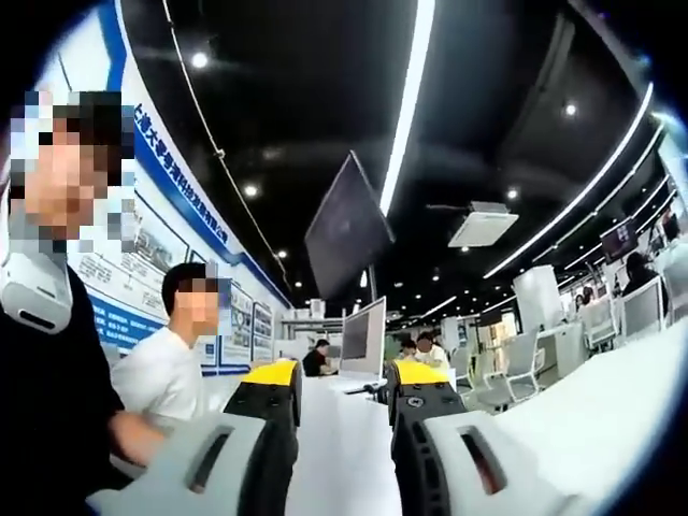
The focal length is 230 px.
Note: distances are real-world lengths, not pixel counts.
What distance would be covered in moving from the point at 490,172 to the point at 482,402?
2635 mm

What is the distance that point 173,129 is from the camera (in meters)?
1.306

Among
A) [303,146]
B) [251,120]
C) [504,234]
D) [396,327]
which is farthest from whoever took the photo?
[396,327]

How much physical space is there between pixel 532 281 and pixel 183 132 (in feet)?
24.559

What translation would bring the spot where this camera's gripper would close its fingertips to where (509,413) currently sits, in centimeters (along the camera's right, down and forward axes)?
(40.8, 33.3, 23.0)

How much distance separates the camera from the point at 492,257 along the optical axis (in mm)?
4130

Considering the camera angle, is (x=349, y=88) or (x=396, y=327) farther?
(x=396, y=327)

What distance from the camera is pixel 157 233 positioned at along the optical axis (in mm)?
1297

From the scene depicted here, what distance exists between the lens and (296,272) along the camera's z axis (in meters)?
4.707

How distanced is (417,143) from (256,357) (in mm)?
3712

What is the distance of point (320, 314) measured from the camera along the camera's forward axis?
15.677 feet

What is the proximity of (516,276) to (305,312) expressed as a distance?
5.836m

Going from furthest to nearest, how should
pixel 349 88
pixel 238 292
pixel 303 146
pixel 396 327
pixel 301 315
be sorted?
pixel 396 327
pixel 301 315
pixel 238 292
pixel 303 146
pixel 349 88

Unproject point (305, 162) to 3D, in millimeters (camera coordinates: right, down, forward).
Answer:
(-423, -1074, 2293)

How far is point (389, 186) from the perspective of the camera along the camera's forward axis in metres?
2.194

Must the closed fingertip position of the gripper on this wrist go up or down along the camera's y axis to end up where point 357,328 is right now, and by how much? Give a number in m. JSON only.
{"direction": "down", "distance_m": 0.189}

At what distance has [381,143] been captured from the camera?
2.088 m

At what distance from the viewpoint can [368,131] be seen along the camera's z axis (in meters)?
1.964

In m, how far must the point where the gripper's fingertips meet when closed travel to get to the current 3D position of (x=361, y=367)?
0.606

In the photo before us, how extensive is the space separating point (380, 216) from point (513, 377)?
1938 millimetres

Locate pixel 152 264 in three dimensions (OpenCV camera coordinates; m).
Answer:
(-1.424, 0.031, 1.225)

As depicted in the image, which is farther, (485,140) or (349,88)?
(485,140)

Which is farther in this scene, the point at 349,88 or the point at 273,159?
the point at 273,159

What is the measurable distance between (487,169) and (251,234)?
350.4 centimetres

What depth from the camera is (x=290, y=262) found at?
4.344m

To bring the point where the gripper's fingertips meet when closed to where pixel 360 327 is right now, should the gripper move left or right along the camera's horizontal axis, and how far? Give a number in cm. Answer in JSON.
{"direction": "right", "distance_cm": 4.5}

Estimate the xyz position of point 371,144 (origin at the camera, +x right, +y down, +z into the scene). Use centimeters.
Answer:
(27.8, -120.1, 210.9)
